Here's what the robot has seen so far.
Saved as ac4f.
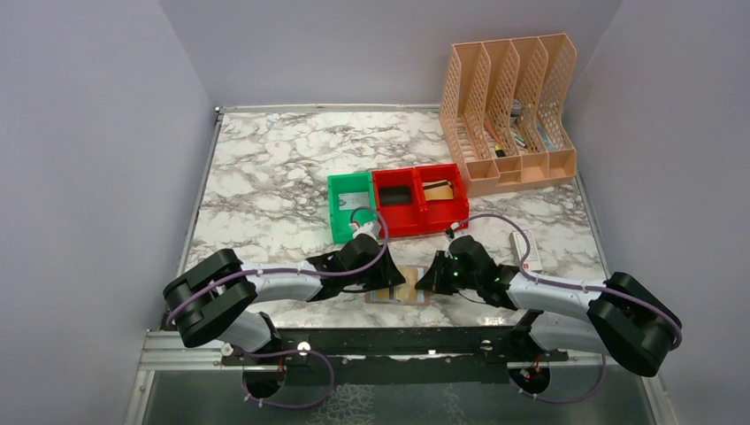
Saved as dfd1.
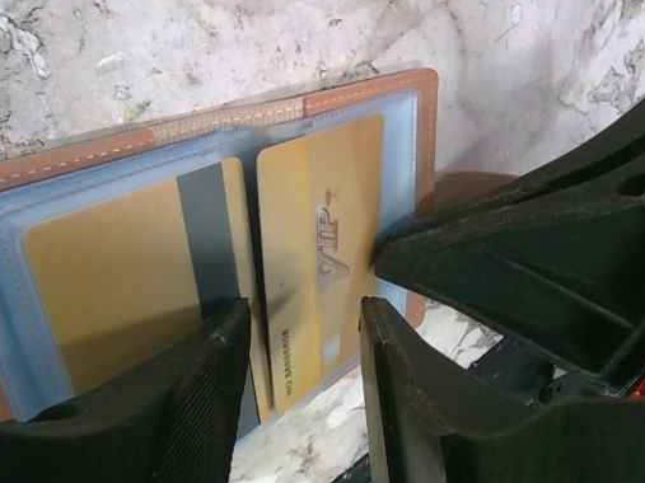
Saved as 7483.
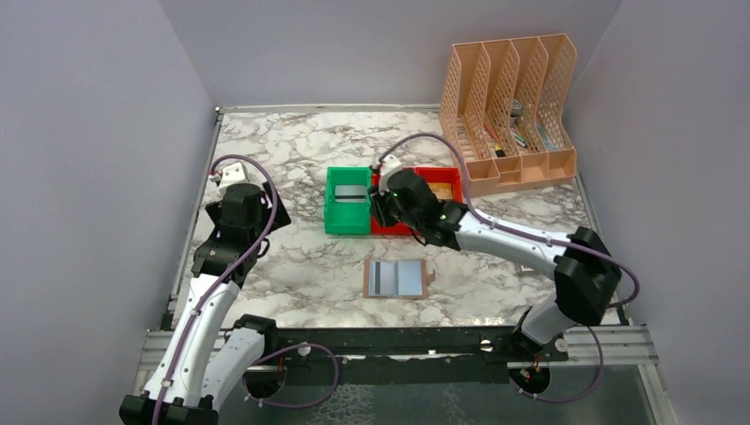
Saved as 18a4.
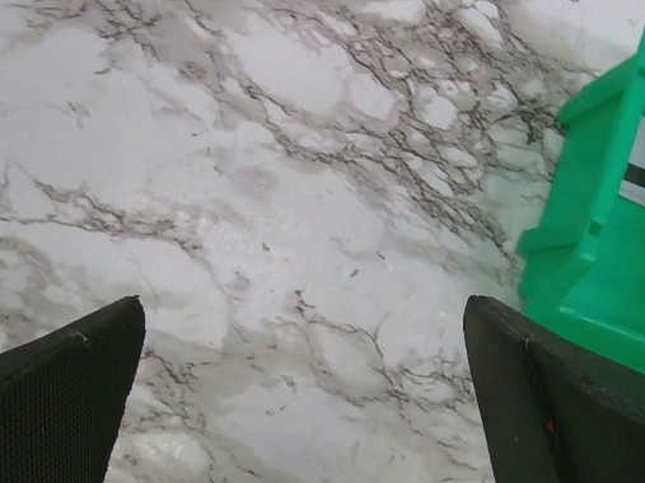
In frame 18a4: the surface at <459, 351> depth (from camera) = 0.337 m.
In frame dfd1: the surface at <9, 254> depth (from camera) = 0.106 m.
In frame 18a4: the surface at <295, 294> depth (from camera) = 0.329 m.
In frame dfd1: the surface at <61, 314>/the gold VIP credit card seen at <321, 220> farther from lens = The gold VIP credit card seen at <321, 220>.
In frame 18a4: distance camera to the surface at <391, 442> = 0.327 m.
